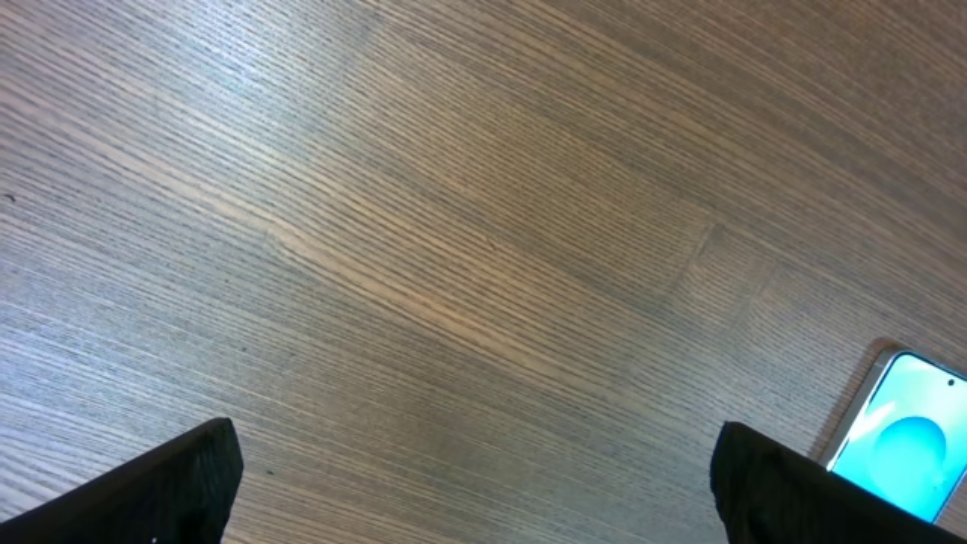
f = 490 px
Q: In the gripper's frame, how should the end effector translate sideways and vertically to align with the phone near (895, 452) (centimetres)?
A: Go 20.3 centimetres right and 11.2 centimetres down.
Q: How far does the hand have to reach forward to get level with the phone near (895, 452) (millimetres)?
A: I'd say 106 millimetres.
